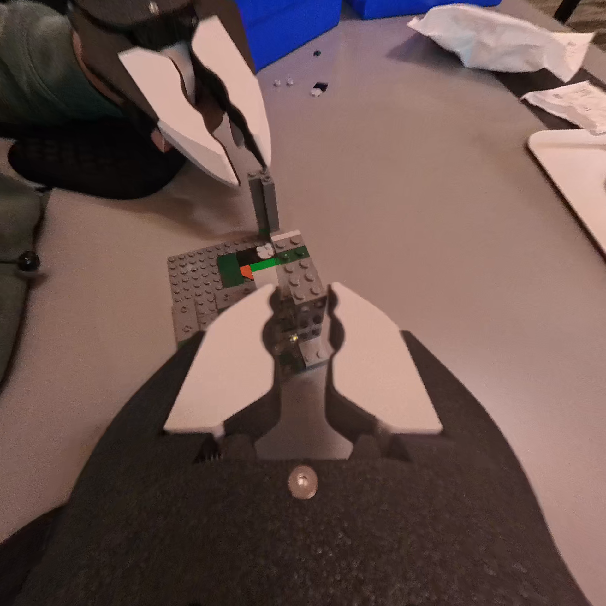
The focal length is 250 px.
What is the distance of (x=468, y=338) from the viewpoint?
0.622 ft

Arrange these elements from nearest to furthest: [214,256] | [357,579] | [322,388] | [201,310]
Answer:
[357,579], [322,388], [201,310], [214,256]

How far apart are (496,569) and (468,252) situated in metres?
0.23

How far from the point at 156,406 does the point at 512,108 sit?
0.48 metres

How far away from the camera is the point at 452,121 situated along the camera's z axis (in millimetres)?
310

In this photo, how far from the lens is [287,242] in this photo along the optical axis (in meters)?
0.14

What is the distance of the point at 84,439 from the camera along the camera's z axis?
16.1 centimetres

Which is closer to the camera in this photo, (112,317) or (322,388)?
(322,388)

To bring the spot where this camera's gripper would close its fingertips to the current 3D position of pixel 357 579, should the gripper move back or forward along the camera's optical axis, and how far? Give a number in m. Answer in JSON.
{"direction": "back", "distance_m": 0.106}

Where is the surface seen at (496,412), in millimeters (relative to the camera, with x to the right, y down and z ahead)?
(127, 72, 167)

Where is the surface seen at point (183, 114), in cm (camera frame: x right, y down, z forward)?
(-7.5, -11.8, 15.9)

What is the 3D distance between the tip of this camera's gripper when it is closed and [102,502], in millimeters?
113

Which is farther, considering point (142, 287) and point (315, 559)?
point (142, 287)

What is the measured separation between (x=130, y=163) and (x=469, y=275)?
0.33 meters

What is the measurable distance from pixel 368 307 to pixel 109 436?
93mm

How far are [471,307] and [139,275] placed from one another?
27.2cm

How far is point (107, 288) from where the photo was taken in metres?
0.21

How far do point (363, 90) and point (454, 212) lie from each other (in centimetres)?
23.1

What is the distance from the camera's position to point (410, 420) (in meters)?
0.07

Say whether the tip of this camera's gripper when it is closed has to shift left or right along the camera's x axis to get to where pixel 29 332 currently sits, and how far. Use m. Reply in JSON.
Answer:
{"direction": "left", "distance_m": 0.207}

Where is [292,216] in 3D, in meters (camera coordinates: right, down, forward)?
(-0.010, -0.083, 0.244)

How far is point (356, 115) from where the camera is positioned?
0.32 meters

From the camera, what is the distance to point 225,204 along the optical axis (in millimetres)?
250

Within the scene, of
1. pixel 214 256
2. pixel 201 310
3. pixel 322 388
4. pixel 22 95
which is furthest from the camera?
pixel 22 95

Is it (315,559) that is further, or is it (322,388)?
(322,388)

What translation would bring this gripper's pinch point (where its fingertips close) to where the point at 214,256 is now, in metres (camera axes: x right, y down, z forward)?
(-0.077, -0.032, 0.075)

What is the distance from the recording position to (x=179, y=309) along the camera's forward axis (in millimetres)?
196
